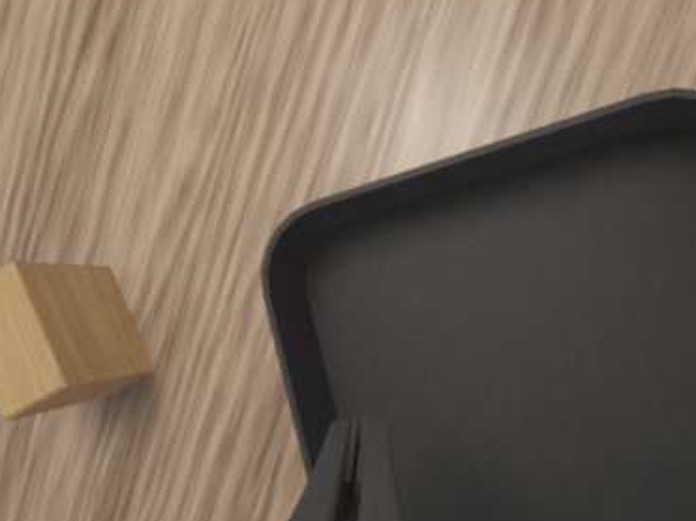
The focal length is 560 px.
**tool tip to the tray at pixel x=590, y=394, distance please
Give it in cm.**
9.5 centimeters

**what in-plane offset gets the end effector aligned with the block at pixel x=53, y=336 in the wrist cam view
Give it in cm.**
left 12.0 centimeters, then up 0.2 centimeters

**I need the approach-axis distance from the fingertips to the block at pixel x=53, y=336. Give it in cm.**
6.3 centimeters

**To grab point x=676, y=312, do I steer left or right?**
right

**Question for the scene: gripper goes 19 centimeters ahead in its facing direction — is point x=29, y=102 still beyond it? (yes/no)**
no

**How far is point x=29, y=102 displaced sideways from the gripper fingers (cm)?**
left 16.7 centimeters

